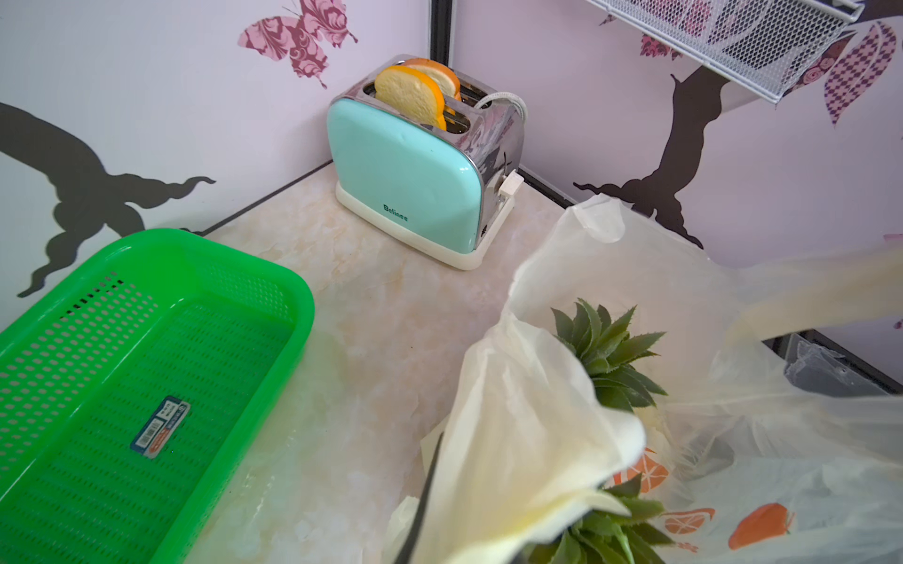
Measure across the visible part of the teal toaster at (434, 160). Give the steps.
Actual size ~ 26.6 cm
Opposite edges: (328, 116), (513, 193)
Apparent size = sqrt((513 - 328)**2 + (193 - 116)**2) = 200 px
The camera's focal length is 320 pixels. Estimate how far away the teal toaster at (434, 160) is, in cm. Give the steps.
Distance from the camera = focal length * actual size / apparent size = 320 * 26.6 / 200 = 42.6 cm
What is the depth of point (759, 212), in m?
0.466
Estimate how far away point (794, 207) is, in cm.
43.7
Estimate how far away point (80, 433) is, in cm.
34.3
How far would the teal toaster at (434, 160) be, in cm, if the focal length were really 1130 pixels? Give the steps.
Distance from the camera = focal length * actual size / apparent size = 1130 * 26.6 / 200 = 150.3 cm
